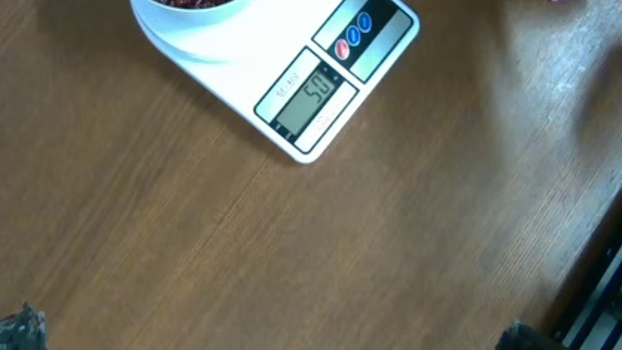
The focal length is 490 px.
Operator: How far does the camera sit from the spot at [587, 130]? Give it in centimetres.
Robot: 41.0 cm.
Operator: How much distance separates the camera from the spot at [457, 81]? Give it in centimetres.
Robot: 40.8 cm.
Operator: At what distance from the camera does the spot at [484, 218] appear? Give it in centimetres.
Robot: 39.5 cm.
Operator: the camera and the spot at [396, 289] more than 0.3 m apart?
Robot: Yes.
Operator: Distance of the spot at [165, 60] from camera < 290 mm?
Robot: No.
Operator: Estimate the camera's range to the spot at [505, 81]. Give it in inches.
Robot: 16.2 in.
